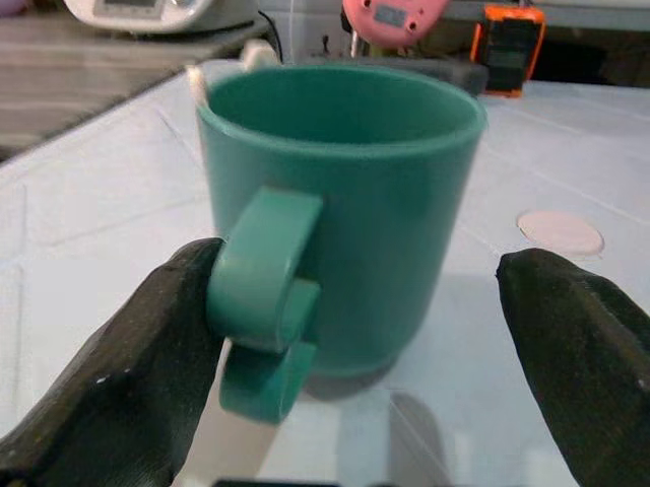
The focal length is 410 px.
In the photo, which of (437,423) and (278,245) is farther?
(437,423)

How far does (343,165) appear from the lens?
0.274 ft

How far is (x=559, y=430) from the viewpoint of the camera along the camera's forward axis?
0.07 metres

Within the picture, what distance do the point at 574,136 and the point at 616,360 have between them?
0.39m

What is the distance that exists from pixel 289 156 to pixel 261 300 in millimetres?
30

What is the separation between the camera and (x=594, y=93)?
497 mm

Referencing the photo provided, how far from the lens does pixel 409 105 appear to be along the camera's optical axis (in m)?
0.15

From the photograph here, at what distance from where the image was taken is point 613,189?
291 millimetres

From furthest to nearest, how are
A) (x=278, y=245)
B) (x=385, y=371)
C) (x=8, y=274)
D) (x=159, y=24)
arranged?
(x=159, y=24) → (x=8, y=274) → (x=385, y=371) → (x=278, y=245)

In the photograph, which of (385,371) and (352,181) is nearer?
(352,181)

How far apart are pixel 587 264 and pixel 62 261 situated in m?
0.27

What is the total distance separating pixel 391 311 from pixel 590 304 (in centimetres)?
6.1

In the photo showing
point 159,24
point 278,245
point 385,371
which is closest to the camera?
point 278,245

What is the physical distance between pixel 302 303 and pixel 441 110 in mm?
85

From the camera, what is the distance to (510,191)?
283 millimetres

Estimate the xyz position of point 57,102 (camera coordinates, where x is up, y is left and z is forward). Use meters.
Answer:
(0.132, 0.261, 0.398)

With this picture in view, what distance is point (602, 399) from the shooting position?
0.06m

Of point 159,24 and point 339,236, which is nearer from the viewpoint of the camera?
point 339,236

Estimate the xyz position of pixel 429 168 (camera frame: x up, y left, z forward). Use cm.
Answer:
(1.6, -2.3, 9.3)

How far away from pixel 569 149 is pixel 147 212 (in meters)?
0.34

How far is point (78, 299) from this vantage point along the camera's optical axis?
18.6 cm

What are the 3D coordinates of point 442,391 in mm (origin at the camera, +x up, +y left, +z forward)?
(-57, -43, 153)

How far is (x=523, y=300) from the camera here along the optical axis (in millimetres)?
88
